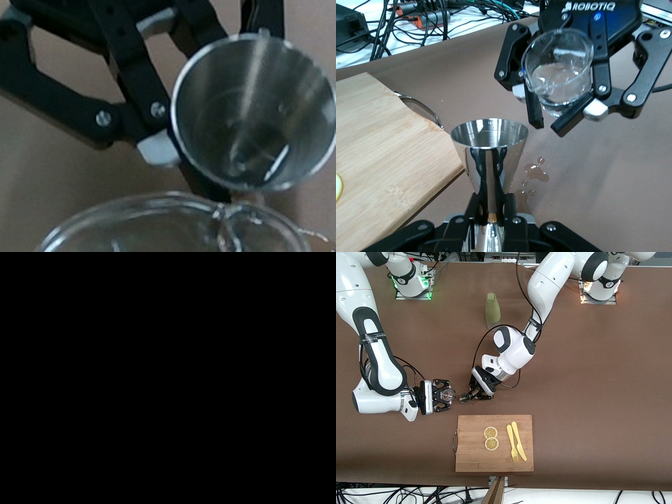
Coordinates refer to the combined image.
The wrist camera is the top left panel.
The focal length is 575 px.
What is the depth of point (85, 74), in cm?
41.5
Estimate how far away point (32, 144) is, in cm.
38.4
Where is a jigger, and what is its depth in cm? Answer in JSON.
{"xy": [254, 116], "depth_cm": 18.8}
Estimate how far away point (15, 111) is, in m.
0.412
